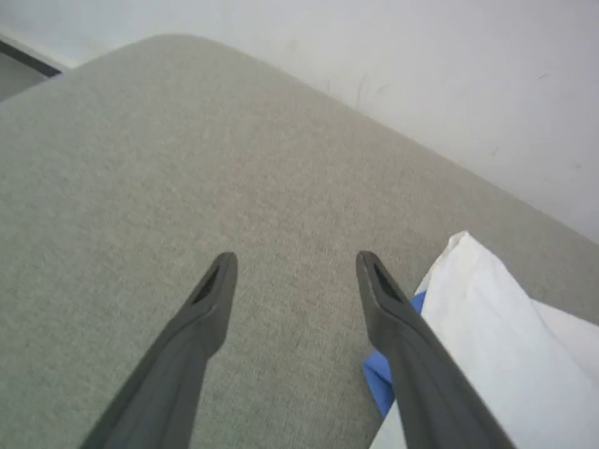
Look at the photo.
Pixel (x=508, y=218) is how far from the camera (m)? Roughly 0.354 m from the viewpoint.
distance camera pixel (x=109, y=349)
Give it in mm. Roughly 183 mm.
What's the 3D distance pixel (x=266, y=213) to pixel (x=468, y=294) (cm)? Looks like 16.9 cm.
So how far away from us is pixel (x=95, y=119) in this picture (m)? Maybe 0.277 m.
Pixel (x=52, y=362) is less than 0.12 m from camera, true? no
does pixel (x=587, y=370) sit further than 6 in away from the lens yes
